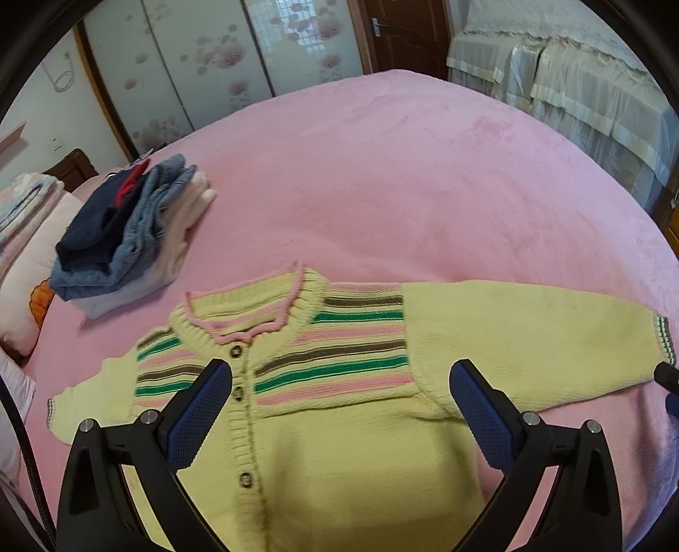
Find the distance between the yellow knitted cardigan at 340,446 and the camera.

14.9 centimetres

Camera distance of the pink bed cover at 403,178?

32.0 centimetres

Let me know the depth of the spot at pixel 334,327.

20.1 centimetres

